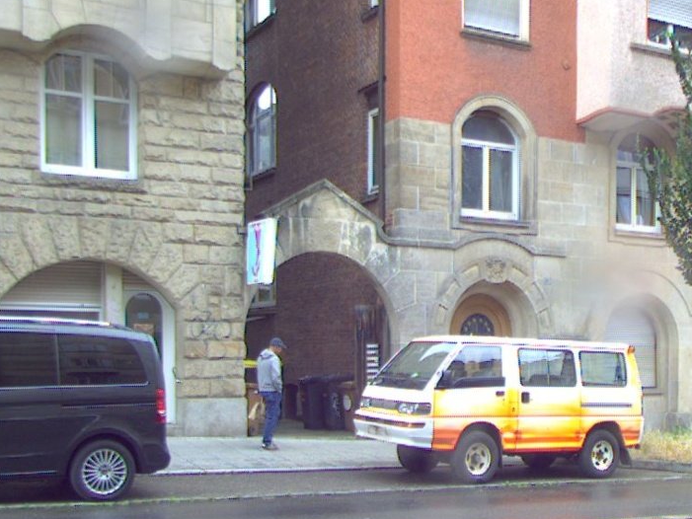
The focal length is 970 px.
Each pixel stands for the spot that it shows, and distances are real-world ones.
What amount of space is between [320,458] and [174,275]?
13.2ft

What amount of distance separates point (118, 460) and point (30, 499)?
0.99 m

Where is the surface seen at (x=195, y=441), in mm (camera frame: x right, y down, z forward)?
(-2256, 2649, 14726)

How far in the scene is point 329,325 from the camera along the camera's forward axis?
20293 mm

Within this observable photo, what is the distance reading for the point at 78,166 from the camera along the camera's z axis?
15831 mm

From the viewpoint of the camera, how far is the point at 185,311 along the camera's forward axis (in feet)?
52.7

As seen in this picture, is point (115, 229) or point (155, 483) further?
point (115, 229)

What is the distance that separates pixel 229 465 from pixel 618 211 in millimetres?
14185

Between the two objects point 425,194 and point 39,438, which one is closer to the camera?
point 39,438

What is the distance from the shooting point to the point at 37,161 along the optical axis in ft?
51.1

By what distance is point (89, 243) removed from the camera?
15.5 m

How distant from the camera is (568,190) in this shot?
1970 centimetres

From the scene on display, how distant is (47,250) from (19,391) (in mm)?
5214

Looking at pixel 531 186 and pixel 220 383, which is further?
pixel 531 186

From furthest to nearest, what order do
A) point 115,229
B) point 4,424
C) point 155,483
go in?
point 115,229 → point 155,483 → point 4,424

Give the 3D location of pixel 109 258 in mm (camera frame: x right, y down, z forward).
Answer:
(-3708, 16, 15838)

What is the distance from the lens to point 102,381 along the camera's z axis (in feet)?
35.3

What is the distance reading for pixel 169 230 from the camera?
16032 mm

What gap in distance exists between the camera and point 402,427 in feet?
40.9

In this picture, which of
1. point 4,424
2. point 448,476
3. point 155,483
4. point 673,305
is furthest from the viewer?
point 673,305

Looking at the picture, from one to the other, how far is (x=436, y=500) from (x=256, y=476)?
2.41 metres

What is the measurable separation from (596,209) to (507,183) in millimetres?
2103

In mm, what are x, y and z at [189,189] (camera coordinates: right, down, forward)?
(-2499, -1039, 16287)
